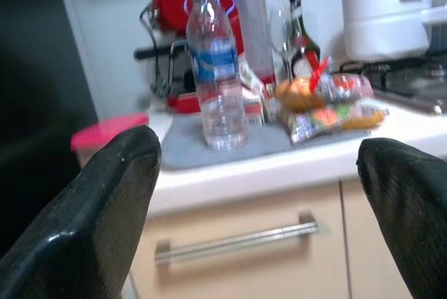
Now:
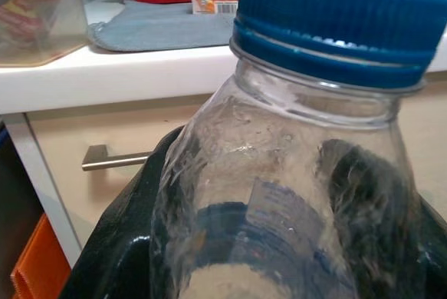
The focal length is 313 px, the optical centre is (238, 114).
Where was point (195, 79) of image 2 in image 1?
[231, 185]
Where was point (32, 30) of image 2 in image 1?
hidden
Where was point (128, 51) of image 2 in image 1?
[183, 168]
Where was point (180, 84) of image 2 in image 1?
[221, 189]
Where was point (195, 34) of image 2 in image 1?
[228, 149]
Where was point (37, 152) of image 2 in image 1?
hidden
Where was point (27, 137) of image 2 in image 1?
hidden
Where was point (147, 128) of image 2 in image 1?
[199, 224]
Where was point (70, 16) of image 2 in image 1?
hidden
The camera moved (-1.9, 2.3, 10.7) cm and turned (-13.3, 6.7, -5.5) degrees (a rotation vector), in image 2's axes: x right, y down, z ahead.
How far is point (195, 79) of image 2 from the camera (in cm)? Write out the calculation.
Match in image 1: (231, 185)
Lens distortion: small
Without the rotation = (231, 185) rotated by (13.3, -6.7, 5.5) degrees = (191, 109)
Shift in y = 109 - 79 = 30 px
Pixels from centre = 109 - 114 = -5 px
Depth = (focal length * move down - pixels from centre * move ahead) / shift = (313 * 2.3 - (-5) * 10.7) / 30 = (719.9 - (-53.5)) / 30 = 773.4 / 30 = 25.8 cm
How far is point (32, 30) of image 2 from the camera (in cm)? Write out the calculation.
Match in image 1: hidden, so can't triangulate
Depth ≈ 23.9 cm
